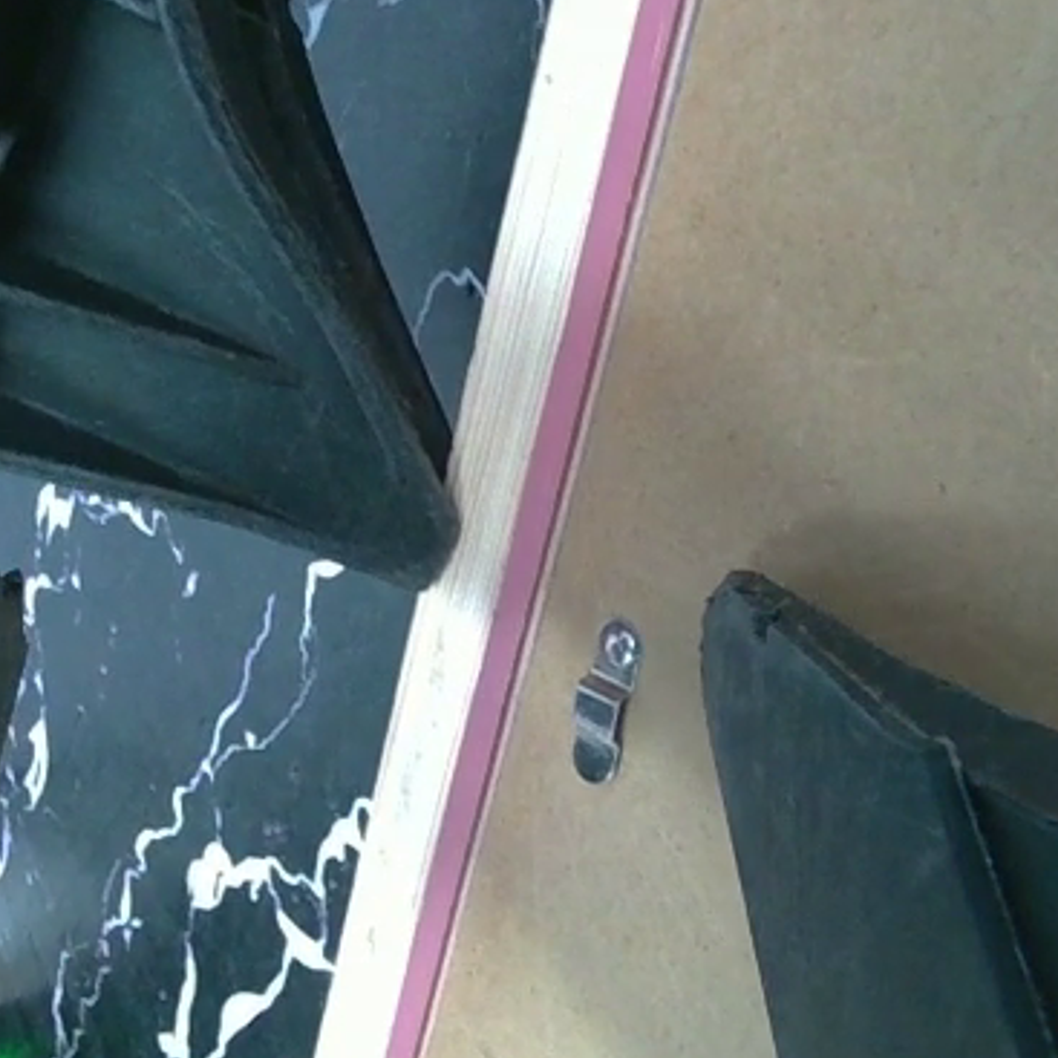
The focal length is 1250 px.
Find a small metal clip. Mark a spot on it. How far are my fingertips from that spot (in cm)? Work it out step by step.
Where the fingertips would meet: pixel (351, 594), depth ≈ 14.9 cm
Small metal clip: pixel (606, 690), depth ≈ 17.0 cm
Ahead = object depth - fingertip depth = 17.0 - 14.9 = 2.1 cm
Right of the fingertips ≈ 3.3 cm
Down from the fingertips ≈ 1.6 cm
Straight-line distance = sqrt(ahead^2 + right^2 + down^2) = sqrt(2.1^2 + 3.3^2 + 1.6^2) = 4.2 cm
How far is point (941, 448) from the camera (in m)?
0.133
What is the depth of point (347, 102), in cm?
22.5
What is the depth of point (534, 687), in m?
0.179
